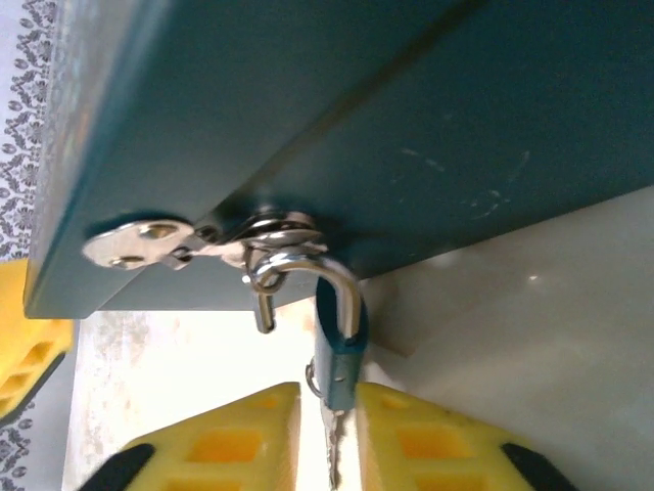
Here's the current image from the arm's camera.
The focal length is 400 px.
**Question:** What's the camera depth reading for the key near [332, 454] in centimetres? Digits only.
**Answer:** 11.5

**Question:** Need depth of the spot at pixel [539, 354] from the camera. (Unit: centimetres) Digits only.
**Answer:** 7.4

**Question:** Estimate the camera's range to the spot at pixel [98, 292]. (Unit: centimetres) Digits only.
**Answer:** 9.5

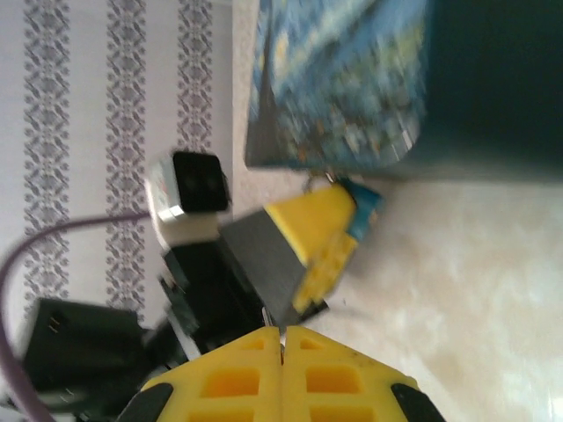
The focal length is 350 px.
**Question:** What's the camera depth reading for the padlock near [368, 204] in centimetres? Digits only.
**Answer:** 16.2

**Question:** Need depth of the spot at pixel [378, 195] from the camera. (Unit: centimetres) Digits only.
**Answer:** 16.2

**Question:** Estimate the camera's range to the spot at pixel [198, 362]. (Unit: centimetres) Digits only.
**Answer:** 7.2

